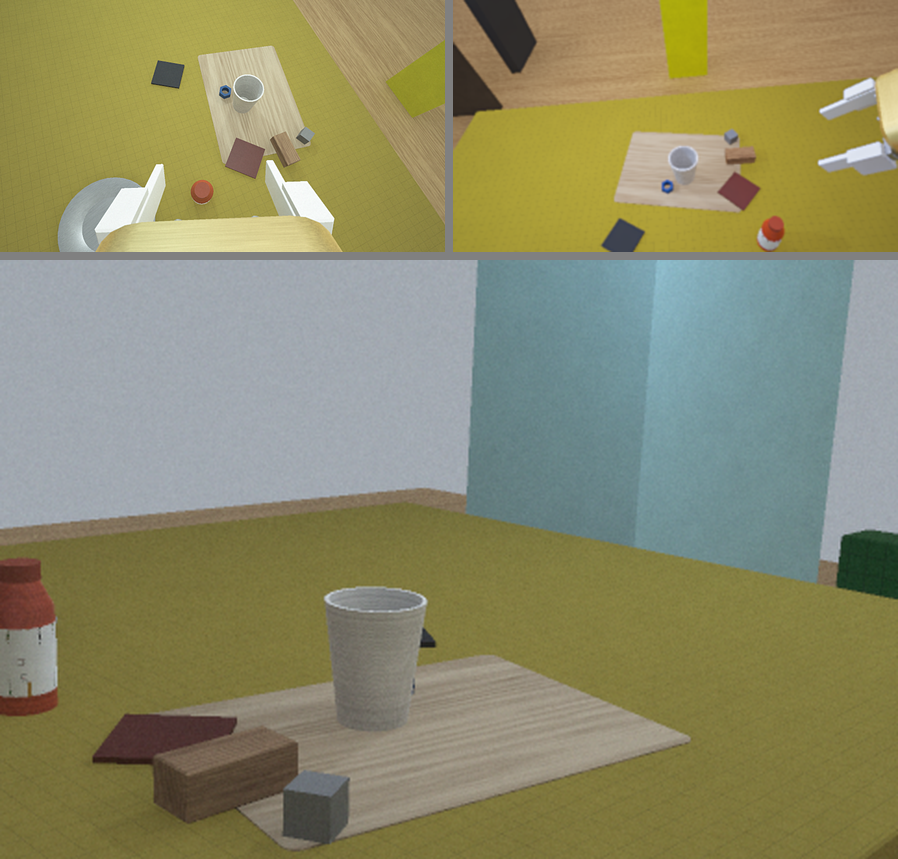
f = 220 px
distance from camera to the spot at pixel x=154, y=93?
A: 214.1 cm B: 94.2 cm C: 62.5 cm D: 142.0 cm

C: 62.5 cm

Depth difference? the tile at x=245, y=158 vs. the bottle at x=202, y=192.
A: 44.6 cm B: 14.2 cm C: 20.8 cm D: 30.4 cm

B: 14.2 cm

How far off is the cube at x=305, y=135 from whoever took this picture?
A: 58.7 cm B: 38.0 cm C: 24.6 cm

A: 58.7 cm

Compute the depth of the nut at x=226, y=89 in camera coordinates.
A: 33.6 cm B: 64.0 cm

B: 64.0 cm

please estimate depth for the spot at pixel x=15, y=66
A: 61.6 cm B: 28.7 cm

A: 61.6 cm

What's the distance to the plate at x=89, y=214 from the camera position?
A: 73.0 cm B: 49.8 cm

B: 49.8 cm

